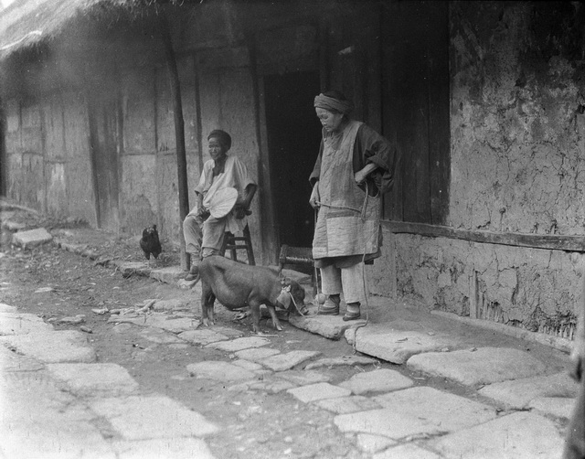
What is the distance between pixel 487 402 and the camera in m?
4.19

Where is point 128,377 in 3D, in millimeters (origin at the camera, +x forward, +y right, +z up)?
(4719, -1031, -928)

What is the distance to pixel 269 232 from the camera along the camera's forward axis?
8.08m

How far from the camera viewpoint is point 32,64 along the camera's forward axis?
12.2 m

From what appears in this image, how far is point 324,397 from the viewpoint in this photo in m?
4.21

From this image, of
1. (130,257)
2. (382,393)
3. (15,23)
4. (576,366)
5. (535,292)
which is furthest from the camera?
(15,23)

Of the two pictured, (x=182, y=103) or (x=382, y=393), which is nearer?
(x=382, y=393)

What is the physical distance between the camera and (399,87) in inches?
245

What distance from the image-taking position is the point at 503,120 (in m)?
5.32

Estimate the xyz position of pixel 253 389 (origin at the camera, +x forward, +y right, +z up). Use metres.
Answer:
(4.47, -0.23, -0.95)

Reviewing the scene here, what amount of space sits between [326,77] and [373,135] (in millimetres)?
1575

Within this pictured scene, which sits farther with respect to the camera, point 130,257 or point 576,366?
point 130,257

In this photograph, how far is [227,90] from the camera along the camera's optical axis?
8445 millimetres

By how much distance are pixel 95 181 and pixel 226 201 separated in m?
5.55

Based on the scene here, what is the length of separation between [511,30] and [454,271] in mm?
1832

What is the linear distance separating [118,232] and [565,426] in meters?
8.76

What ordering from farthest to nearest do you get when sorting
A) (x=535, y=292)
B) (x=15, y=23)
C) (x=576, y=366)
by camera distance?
(x=15, y=23)
(x=535, y=292)
(x=576, y=366)

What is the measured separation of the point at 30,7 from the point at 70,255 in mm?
6011

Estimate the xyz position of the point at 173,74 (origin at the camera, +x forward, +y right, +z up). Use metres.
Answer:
(7.93, -1.26, 1.64)

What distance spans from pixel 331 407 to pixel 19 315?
3609mm

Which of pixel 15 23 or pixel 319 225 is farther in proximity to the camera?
pixel 15 23

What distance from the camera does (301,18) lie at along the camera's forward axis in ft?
23.4

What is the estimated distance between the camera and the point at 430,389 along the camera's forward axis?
14.3ft
